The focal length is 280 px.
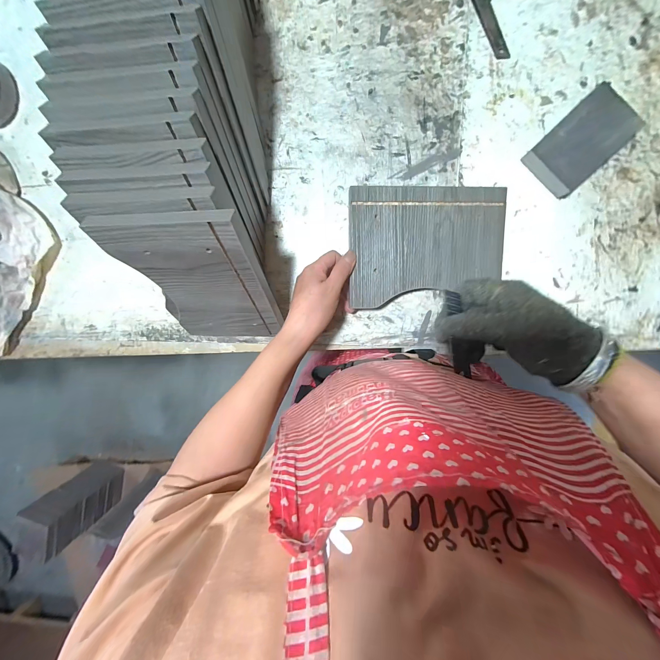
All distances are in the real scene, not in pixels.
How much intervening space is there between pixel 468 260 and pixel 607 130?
0.654 ft

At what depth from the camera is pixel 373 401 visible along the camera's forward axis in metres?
0.19

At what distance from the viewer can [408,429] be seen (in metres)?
0.15

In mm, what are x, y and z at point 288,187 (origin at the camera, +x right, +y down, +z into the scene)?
(-56, -192, 379)

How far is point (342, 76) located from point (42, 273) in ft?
1.75

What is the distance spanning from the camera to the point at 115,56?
9.15 inches

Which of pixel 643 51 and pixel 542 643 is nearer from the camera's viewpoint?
pixel 542 643

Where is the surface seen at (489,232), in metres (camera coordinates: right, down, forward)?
(0.198, -0.122, 0.348)

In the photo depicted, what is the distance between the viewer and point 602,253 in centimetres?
35.6

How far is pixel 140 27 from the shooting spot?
0.23m

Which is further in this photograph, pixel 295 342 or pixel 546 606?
pixel 295 342

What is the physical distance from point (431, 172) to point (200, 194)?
0.28 m

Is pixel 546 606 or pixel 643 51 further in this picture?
pixel 643 51

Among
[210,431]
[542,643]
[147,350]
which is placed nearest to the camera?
[542,643]

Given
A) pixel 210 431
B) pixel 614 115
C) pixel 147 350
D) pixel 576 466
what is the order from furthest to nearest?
pixel 147 350
pixel 614 115
pixel 210 431
pixel 576 466

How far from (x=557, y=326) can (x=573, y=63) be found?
35.3 centimetres

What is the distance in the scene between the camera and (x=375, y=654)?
106mm

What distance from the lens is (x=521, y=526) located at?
0.14 m

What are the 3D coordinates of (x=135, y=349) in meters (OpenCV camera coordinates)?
(-0.312, 0.032, 0.449)

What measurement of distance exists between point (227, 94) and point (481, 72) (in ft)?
1.03

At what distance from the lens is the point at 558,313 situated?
0.761ft

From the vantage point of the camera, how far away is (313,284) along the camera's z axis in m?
0.32

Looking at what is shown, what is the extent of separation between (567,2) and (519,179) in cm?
19.9
